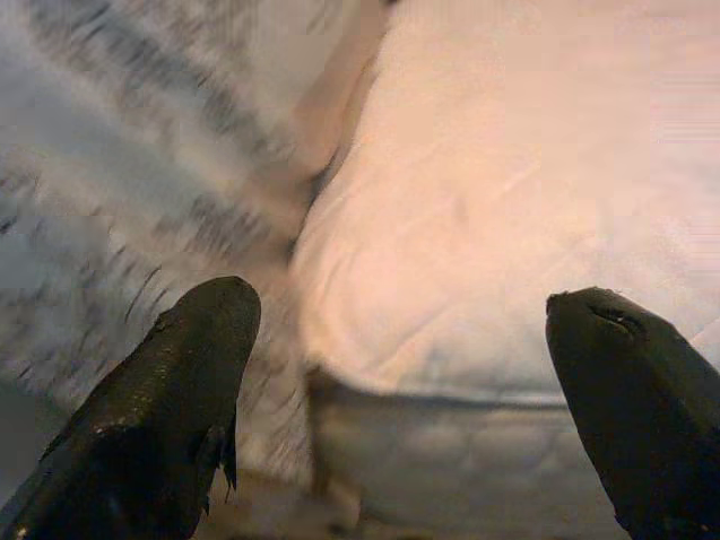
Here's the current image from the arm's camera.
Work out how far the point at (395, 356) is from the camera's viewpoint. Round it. 16 in
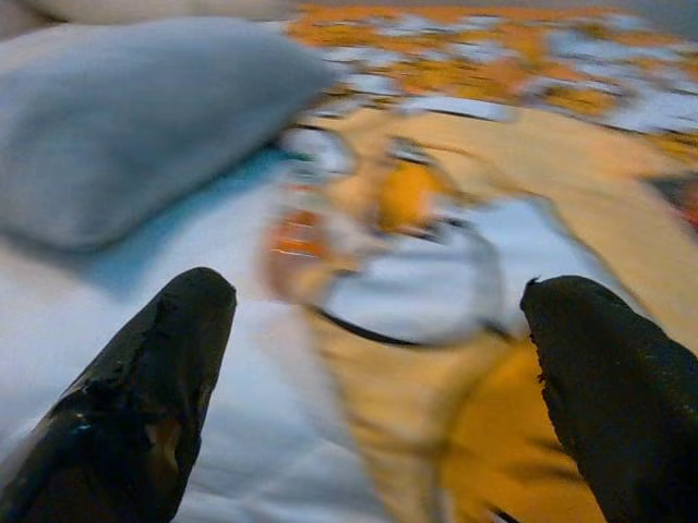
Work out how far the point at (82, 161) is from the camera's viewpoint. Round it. 14 in
